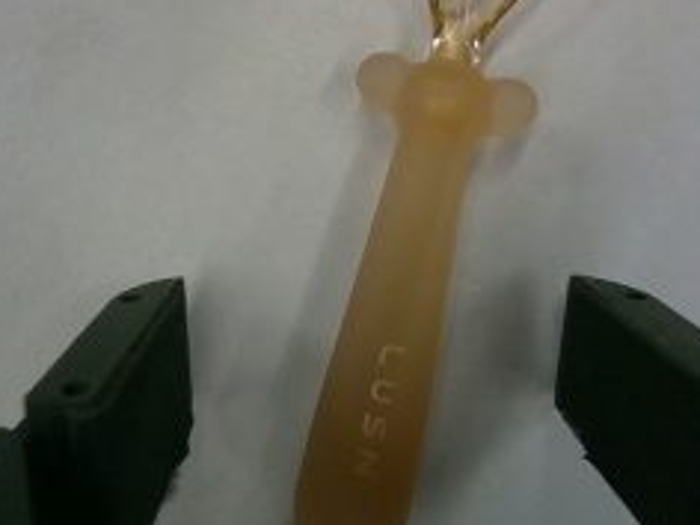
**Question:** I want to know how far the amber spoon at 410,351 is from the camera.
**Answer:** 3.8 inches

**Question:** Any idea how far point 375,416 is from the amber spoon at 410,351?
**Answer:** 0.4 inches

**Question:** Checking: how far is point 479,241 from my camera right now?
**Answer:** 4.3 inches

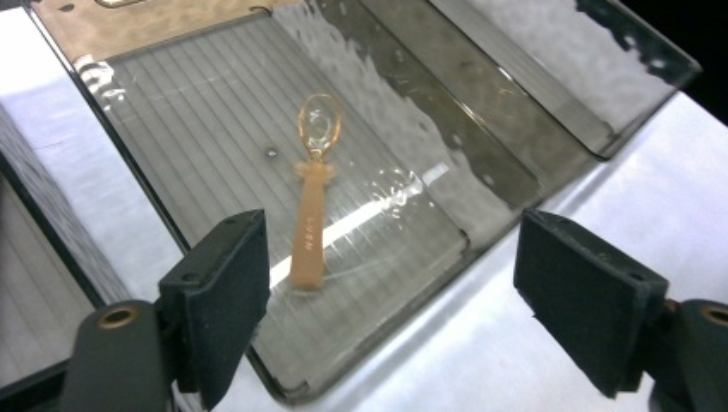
**Question:** I want to know how far the orange plastic spoon at 311,206 is from the camera.
**Answer:** 8.7 inches

**Question:** Any idea how far the orange plastic spoon at 311,206 is from point 282,60?
**Answer:** 5.2 inches

**Question:** Checking: how far is point 490,193 from my camera right now?
**Answer:** 8.3 inches

